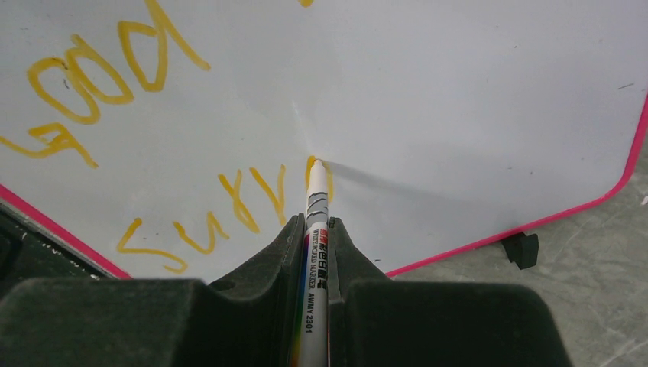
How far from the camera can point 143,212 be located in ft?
0.628

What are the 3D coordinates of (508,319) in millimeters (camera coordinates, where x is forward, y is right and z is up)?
(32, 17, -13)

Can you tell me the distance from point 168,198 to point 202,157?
1.42 inches

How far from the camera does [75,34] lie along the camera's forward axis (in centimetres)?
12.9

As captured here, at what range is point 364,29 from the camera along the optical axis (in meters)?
0.142

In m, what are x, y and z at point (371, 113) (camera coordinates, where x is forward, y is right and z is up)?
(0.168, 0.021, 0.035)

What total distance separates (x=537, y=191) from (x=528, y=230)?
0.047m

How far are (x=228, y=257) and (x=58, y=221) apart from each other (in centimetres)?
9.8

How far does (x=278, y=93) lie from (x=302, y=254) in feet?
0.258

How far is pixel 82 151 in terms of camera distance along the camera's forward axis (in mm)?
161

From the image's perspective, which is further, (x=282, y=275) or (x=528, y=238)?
(x=528, y=238)

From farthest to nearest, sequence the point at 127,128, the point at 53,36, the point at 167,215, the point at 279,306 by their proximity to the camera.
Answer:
1. the point at 167,215
2. the point at 127,128
3. the point at 53,36
4. the point at 279,306

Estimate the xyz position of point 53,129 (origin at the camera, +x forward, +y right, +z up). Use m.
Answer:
(0.152, -0.128, 0.024)

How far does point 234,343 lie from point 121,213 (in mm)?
171

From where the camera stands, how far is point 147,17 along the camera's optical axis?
128 mm

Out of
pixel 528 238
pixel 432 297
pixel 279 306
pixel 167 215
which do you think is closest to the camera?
pixel 432 297

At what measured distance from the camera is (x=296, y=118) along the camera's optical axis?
16.5cm

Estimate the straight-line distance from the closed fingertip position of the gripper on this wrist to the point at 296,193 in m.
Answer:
0.050

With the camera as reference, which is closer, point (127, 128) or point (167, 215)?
point (127, 128)

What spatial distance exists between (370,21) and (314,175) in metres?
0.074

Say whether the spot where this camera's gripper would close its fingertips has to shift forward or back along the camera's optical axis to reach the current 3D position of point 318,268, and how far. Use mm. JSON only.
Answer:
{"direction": "back", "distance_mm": 40}

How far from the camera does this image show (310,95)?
0.519ft

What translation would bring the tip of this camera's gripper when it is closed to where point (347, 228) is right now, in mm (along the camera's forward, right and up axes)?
(71, 17, -12)

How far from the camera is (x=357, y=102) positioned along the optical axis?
16.3 centimetres

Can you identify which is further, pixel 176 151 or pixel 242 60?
pixel 176 151

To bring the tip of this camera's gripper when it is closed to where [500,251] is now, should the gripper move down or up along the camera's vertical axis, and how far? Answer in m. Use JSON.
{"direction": "down", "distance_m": 0.039}

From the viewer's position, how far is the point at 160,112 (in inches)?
6.04
